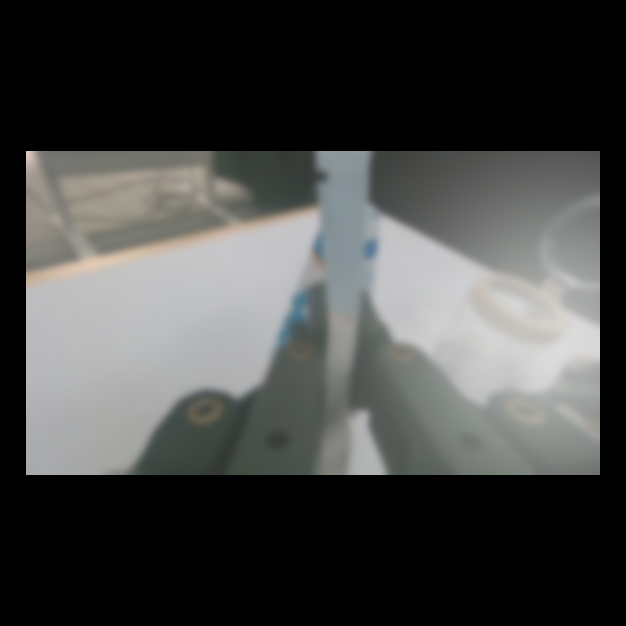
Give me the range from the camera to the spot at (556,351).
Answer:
approximately 371 mm
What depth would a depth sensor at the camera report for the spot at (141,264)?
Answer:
approximately 341 mm
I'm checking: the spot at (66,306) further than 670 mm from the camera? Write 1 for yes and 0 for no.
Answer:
0
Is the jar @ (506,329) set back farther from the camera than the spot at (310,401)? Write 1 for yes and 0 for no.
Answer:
1
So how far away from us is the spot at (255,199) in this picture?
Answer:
approximately 2062 mm
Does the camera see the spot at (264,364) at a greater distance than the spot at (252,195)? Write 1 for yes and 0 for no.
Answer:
0
